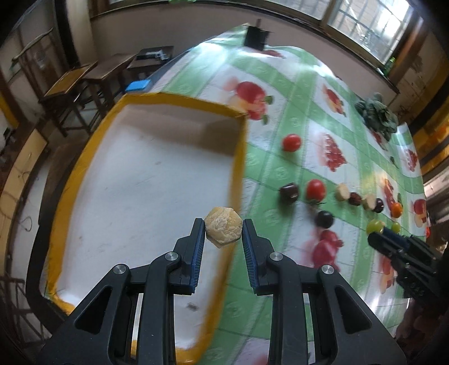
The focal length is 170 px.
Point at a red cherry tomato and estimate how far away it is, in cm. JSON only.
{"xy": [292, 142], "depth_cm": 24.4}
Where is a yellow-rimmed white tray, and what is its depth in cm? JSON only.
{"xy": [164, 159], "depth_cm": 21.3}
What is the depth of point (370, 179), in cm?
27.5
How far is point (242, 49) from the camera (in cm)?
29.5
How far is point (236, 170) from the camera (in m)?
0.212
